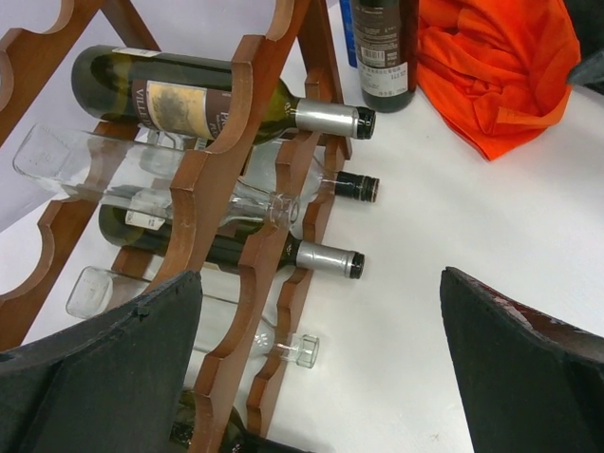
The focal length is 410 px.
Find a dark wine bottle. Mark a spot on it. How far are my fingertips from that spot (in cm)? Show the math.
Where the fingertips would meet: pixel (319, 277), depth: about 14.9 cm
Dark wine bottle: pixel (381, 77), depth: about 49.6 cm
Forward = object depth - fingertip depth = 49.6 - 14.9 = 34.7 cm
Right of the fingertips: about 7.0 cm
Down from the fingertips: about -19.9 cm
Distance = sqrt(forward^2 + right^2 + down^2) = sqrt(34.7^2 + 7.0^2 + (-19.9)^2) = 40.6 cm
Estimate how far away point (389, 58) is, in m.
0.47
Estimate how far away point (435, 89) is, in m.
0.54
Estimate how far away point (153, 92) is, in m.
0.37
